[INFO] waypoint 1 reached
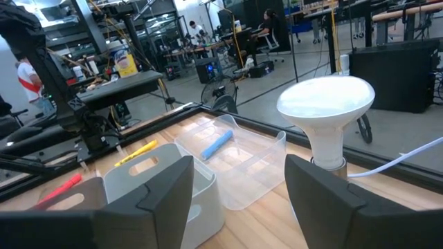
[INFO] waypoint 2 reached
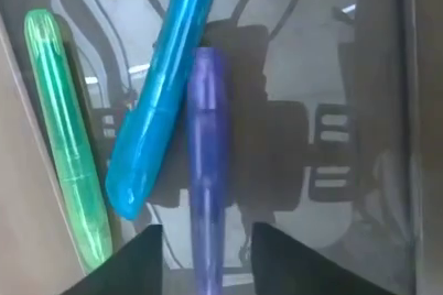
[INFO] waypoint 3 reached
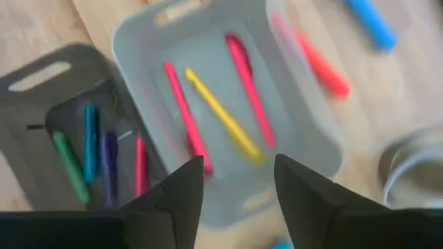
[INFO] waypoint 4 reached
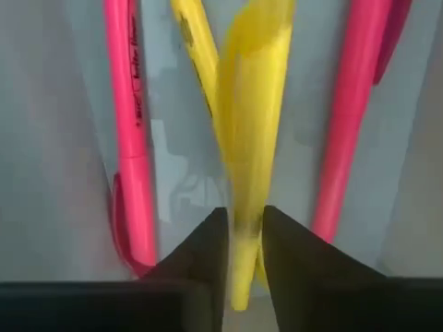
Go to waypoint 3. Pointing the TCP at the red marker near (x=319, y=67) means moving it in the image up.
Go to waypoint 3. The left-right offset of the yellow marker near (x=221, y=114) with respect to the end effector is 0.009 m left.
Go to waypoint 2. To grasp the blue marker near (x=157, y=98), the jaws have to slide left.
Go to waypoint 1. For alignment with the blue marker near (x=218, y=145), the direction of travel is left.
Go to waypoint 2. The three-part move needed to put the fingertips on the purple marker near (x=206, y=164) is 0.002 m left, 0.021 m up and 0.006 m forward.
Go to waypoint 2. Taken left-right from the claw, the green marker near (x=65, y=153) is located 0.046 m left.
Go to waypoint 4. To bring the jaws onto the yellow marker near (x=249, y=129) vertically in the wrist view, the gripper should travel 0.034 m up.
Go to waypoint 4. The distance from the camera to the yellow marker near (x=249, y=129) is 0.091 m.
